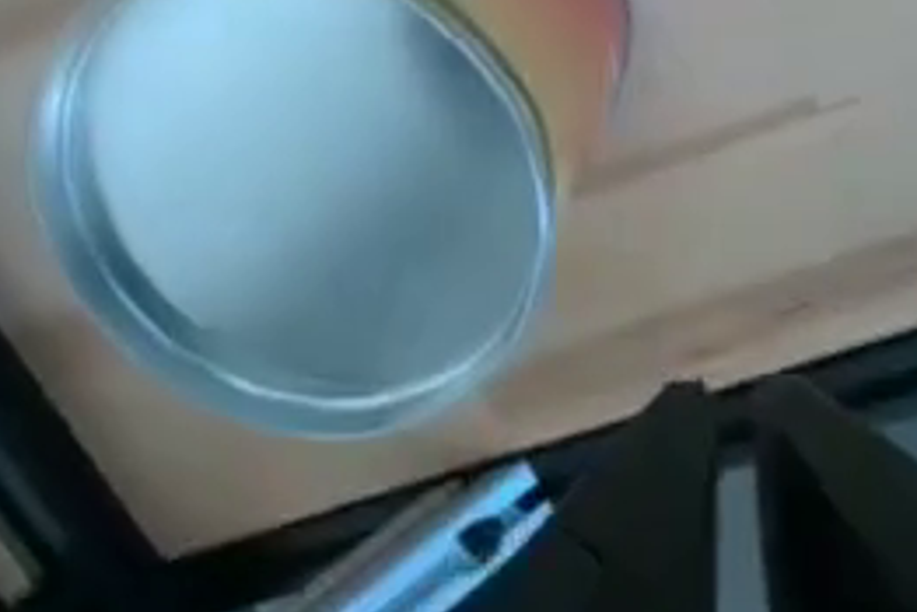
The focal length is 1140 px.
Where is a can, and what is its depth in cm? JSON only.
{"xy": [327, 103], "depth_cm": 14.2}
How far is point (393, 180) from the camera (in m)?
0.147
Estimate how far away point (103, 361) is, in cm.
28.5
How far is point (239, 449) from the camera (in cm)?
29.2
